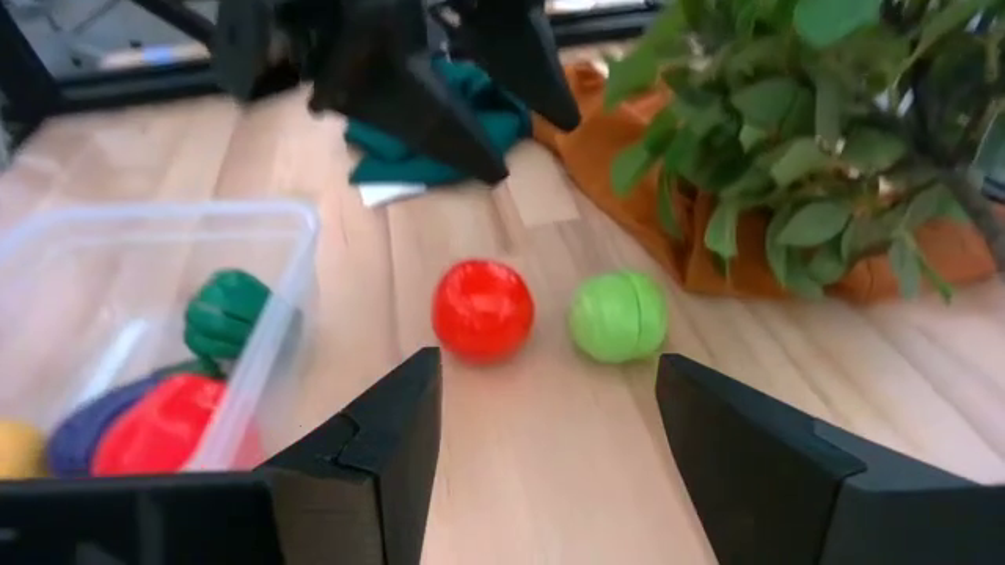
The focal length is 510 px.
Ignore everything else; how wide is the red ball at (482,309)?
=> 5.2 cm
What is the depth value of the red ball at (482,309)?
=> 25.2 cm
